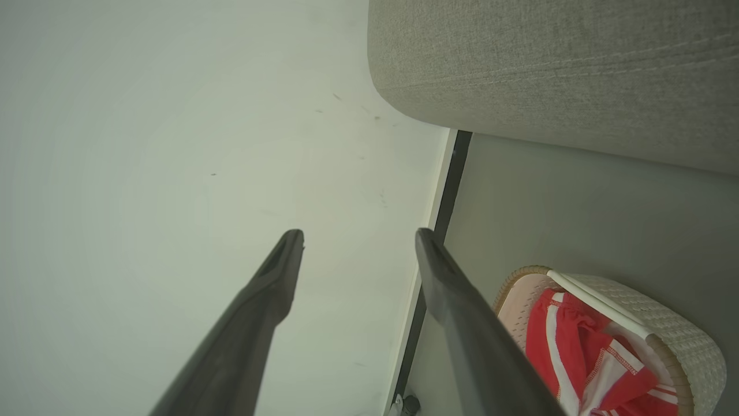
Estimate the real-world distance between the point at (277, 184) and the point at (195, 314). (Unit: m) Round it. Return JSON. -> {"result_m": 0.41}
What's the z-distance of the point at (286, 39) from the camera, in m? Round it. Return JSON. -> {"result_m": 0.51}
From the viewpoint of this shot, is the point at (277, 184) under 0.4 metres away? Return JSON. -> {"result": false}
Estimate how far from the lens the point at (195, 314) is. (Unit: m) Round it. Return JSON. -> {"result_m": 0.70}
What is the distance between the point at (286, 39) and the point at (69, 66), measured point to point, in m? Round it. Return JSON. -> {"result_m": 0.37}
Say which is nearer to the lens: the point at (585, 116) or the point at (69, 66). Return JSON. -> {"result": "point at (585, 116)"}
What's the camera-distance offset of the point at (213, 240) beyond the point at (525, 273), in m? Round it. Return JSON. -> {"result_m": 0.26}
